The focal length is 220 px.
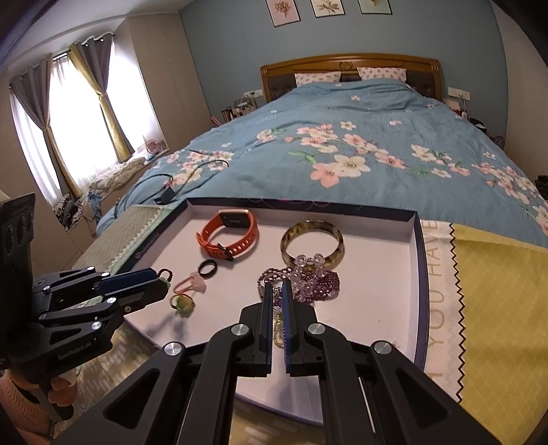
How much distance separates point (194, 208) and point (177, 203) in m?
0.323

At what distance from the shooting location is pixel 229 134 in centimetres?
110.5

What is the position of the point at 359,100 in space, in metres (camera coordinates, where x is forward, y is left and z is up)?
(1.244, -0.594, 0.872)

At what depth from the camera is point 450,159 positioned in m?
0.484

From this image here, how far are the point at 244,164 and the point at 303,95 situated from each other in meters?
1.358

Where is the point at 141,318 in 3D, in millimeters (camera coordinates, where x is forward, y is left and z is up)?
(179, 142, -100)

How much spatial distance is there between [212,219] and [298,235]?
0.106m

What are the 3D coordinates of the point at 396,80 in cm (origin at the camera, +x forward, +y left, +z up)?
(124.3, -98.5, 117.7)

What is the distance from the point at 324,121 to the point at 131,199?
2.793 ft

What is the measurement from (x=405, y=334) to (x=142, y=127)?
2.909 meters

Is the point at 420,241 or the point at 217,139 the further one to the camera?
the point at 217,139

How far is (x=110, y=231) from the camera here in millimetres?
361

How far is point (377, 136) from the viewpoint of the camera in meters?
0.658

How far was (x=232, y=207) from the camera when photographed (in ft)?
0.877

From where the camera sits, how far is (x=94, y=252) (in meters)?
0.312

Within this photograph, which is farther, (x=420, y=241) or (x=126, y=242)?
(x=126, y=242)

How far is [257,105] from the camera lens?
7.502 feet

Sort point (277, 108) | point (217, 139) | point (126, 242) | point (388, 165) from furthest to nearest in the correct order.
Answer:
1. point (277, 108)
2. point (217, 139)
3. point (388, 165)
4. point (126, 242)

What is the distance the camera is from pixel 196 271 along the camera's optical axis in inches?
8.29

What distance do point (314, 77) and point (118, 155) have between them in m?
2.220

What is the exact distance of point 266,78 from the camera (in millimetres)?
1937

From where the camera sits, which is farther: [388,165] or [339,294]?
[388,165]

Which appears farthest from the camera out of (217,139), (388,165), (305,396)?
(217,139)
